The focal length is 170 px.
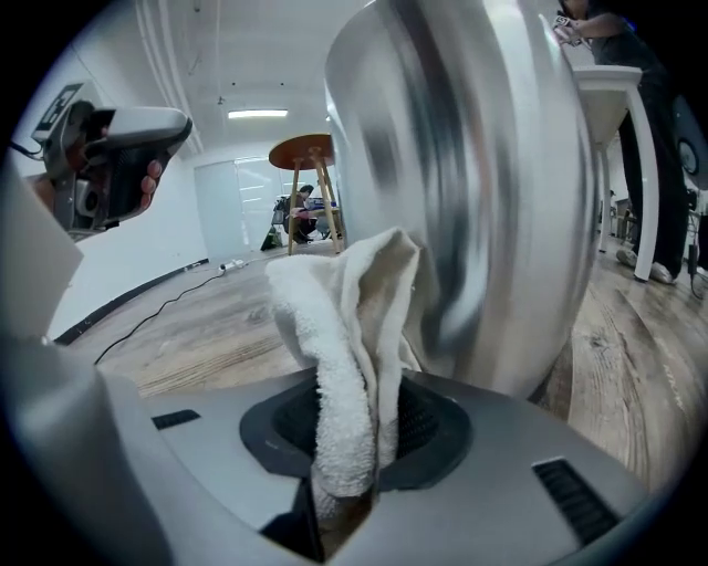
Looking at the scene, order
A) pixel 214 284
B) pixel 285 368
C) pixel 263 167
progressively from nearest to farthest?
pixel 285 368 → pixel 214 284 → pixel 263 167

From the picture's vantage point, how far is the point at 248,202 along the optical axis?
3.509m

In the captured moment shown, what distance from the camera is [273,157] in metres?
0.880

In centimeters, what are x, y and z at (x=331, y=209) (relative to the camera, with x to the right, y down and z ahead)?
(-15.5, -46.7, 99.1)

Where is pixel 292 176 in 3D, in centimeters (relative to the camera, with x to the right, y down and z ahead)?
(-170.5, -289.4, 388.0)

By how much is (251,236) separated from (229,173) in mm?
1707

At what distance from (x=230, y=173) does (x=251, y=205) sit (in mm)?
991

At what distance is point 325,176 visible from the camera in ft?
3.534

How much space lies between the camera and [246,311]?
35.6 cm

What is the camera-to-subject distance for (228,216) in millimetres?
3342

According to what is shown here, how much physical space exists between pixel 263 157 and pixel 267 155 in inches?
4.23

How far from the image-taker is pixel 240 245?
3691 millimetres

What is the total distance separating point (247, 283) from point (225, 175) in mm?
4488

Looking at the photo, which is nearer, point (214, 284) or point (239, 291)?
point (239, 291)

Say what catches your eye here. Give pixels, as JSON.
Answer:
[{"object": "cloth", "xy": [352, 331]}]

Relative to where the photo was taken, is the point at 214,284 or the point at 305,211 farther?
the point at 305,211

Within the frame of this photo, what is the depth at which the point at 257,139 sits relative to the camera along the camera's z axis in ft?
10.110

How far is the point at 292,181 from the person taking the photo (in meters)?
3.925
